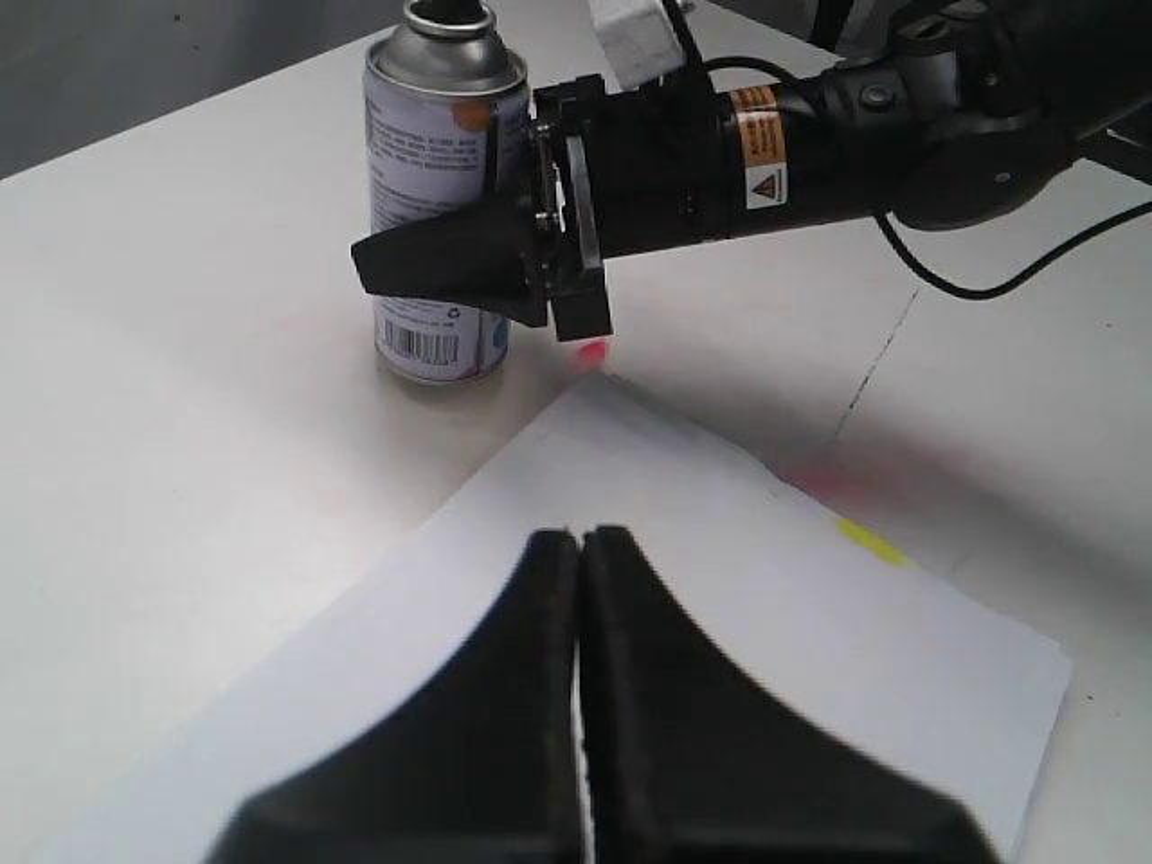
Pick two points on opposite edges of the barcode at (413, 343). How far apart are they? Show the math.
Real size ≈ 3.3 cm
Endpoints: (386, 337), (458, 353)
Apparent size = √((458 − 386)² + (353 − 337)²) = 74 px
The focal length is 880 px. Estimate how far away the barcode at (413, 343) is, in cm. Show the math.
Distance from the camera = focal length × real size ÷ apparent size = 880 × 3.3 ÷ 74 = 39.2 cm
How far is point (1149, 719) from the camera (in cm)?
36.2
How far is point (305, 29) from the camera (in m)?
1.040
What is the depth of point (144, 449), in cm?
36.0
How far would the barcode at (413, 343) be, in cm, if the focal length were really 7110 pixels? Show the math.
Distance from the camera = focal length × real size ÷ apparent size = 7110 × 3.3 ÷ 74 = 317.1 cm
